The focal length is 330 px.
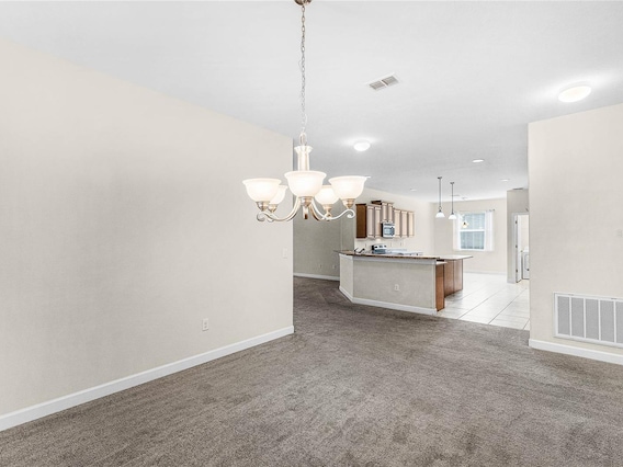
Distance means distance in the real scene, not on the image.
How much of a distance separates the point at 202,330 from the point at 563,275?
154 inches

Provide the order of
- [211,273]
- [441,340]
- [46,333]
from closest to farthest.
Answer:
[46,333] → [211,273] → [441,340]

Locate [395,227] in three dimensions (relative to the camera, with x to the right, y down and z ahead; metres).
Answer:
(2.50, -0.18, 9.94)

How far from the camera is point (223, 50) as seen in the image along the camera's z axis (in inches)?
91.3

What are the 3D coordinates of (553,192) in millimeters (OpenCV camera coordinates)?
(2694, -458, 3747)

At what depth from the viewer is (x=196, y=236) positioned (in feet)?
10.7

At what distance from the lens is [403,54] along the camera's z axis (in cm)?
241

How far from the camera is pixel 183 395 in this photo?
2662 mm

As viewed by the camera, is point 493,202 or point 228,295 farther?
point 493,202

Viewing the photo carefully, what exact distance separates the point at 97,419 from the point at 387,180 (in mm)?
6844

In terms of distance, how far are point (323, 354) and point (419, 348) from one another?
115cm

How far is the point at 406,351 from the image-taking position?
12.2 ft

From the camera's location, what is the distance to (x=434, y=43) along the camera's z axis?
227 centimetres

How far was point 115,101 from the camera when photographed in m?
2.72

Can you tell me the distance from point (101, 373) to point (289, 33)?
2.89 m

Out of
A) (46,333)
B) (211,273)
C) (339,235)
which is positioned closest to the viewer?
(46,333)

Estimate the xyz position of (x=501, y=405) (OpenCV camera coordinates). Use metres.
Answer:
(1.45, 1.31, 2.56)

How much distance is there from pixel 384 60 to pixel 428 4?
602 mm

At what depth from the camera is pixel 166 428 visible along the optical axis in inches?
86.9

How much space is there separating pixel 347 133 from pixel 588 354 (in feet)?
11.8

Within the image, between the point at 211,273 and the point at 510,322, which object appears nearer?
the point at 211,273

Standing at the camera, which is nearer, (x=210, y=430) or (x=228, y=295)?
(x=210, y=430)

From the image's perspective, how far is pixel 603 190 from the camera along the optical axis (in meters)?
3.46
